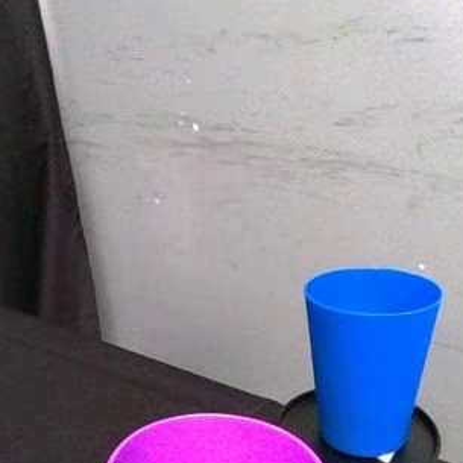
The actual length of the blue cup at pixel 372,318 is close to 4in.
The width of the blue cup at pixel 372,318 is 2in.
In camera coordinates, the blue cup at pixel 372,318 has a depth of 10in.
